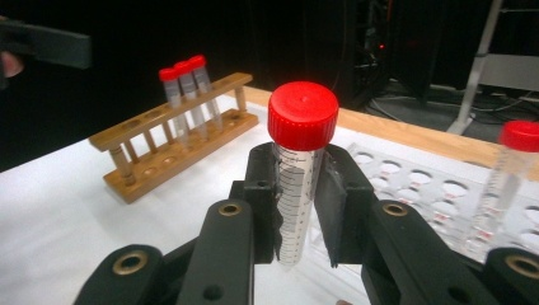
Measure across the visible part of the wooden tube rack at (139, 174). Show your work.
Physical size ≈ 21.6 cm
Endpoints: (115, 167), (245, 108)
Apparent size = √((245 - 115)² + (167 - 108)²) = 143 px
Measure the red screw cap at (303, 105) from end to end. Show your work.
Physical size ≈ 1.8 cm
Endpoints: (303, 81), (303, 150)
Apparent size = 150 - 81 = 69 px
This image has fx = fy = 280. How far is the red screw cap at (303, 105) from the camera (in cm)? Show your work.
Distance from the camera = focal length · physical size / apparent size = 280 · 1.8 / 69 = 7.3 cm
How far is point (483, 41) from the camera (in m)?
1.25
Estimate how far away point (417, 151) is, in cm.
36.0
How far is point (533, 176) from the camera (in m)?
0.33
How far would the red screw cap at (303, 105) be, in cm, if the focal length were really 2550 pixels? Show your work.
Distance from the camera = focal length · physical size / apparent size = 2550 · 1.8 / 69 = 66.5 cm
